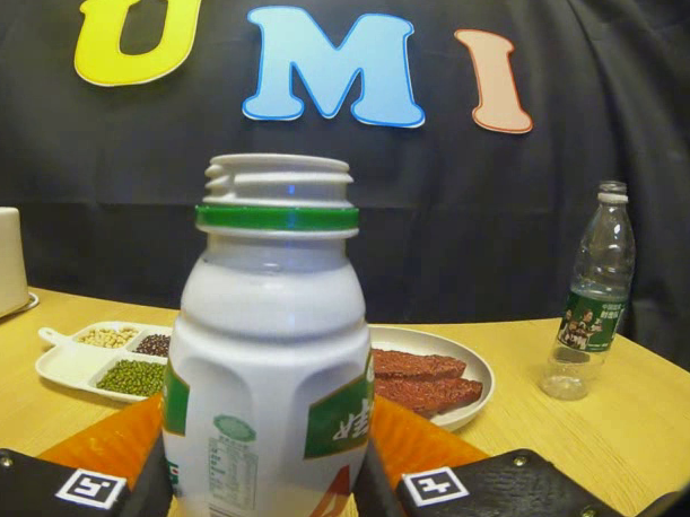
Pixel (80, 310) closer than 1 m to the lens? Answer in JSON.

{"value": true}

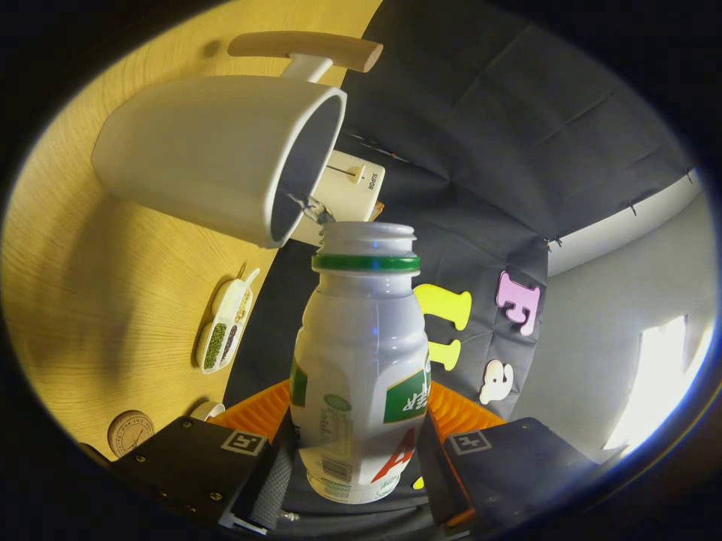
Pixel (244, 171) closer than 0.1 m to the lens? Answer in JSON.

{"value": true}

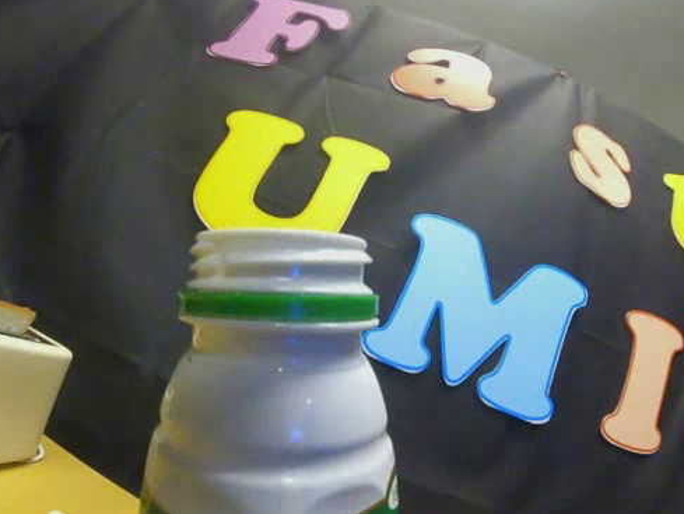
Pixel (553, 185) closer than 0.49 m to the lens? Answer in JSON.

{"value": false}

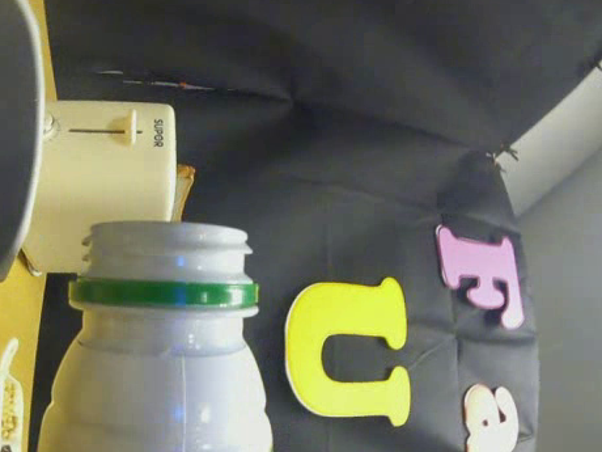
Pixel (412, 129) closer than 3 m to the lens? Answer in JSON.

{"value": true}

